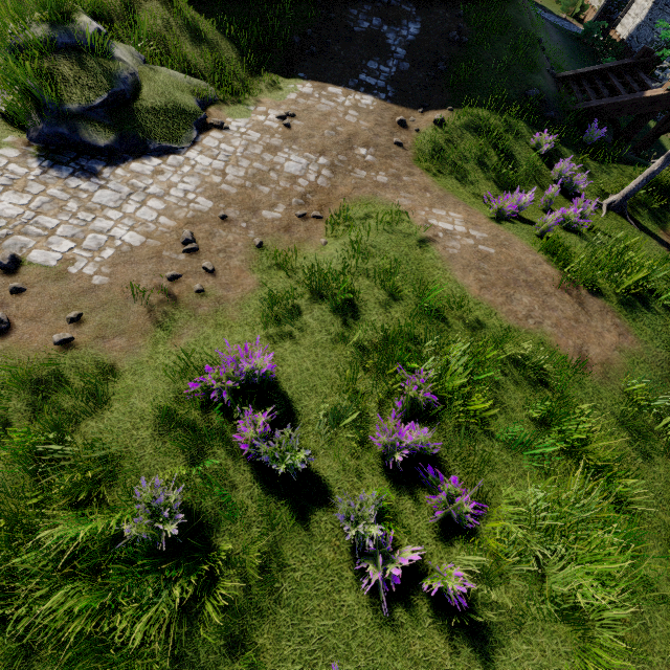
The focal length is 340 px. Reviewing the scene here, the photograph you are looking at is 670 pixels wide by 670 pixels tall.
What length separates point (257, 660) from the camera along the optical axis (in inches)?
130

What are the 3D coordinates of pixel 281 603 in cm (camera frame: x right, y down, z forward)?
(-57, 282, 352)

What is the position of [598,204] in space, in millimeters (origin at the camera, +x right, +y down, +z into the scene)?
(7583, -3754, 9648)

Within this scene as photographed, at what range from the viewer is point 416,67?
10609mm

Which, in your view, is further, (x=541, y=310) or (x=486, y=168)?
(x=486, y=168)

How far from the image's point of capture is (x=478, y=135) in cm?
967

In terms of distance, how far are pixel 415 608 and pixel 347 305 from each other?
13.2ft

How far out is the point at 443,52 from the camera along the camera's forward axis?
1075 cm

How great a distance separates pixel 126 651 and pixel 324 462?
2444 millimetres

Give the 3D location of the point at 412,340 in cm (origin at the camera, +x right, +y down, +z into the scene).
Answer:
(119, 9, 512)

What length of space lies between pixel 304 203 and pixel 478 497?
650cm

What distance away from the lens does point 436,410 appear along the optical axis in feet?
14.0

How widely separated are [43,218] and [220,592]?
6354 mm

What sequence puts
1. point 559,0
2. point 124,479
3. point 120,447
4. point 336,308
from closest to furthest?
point 124,479
point 120,447
point 336,308
point 559,0

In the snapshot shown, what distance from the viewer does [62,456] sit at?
140 inches

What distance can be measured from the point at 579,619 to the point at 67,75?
1114 cm

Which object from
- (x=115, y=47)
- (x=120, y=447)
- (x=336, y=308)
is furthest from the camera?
(x=115, y=47)

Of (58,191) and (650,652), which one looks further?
(58,191)

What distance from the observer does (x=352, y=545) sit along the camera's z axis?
375 cm

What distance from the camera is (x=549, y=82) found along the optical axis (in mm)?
11875

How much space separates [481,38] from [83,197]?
12.6 metres

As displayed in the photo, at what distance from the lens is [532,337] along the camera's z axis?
5.62 m

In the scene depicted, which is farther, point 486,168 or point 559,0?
point 559,0
